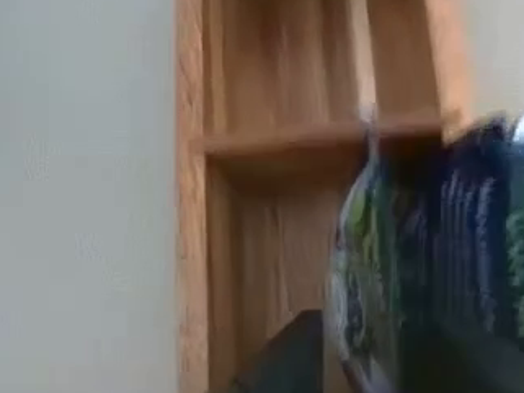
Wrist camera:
end effector aim correction toward the dark blue-teal tea sachet at (477, 232): right by 1.9 cm and up by 2.0 cm
the dark blue-teal tea sachet at (477, 232) depth along approach from fingertips: 0.5 cm
